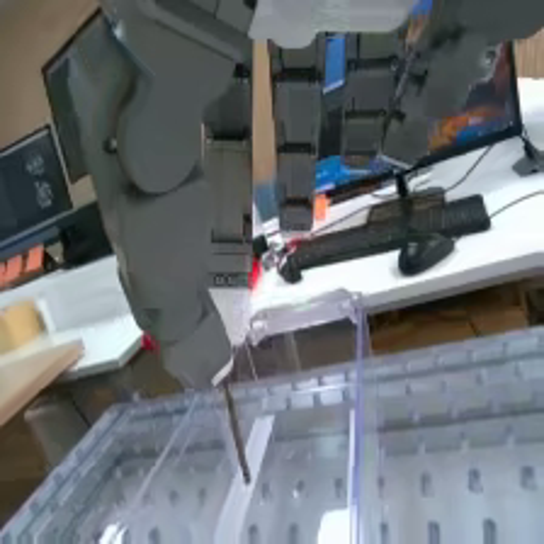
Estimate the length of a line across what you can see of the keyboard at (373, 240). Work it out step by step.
Real size ≈ 42.4 cm
Edge pixels: (281, 266), (485, 211)
Size in the image = √((485 - 281)² + (266 - 211)²) = 211 px
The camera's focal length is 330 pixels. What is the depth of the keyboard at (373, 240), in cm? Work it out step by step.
Depth = focal length × real size / size in the image = 330 × 42.4 / 211 = 66.3 cm
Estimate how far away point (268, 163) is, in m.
2.561
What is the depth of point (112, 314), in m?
1.054
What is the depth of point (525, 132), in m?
0.811
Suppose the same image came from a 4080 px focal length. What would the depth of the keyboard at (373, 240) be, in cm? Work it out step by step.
Depth = focal length × real size / size in the image = 4080 × 42.4 / 211 = 819.9 cm
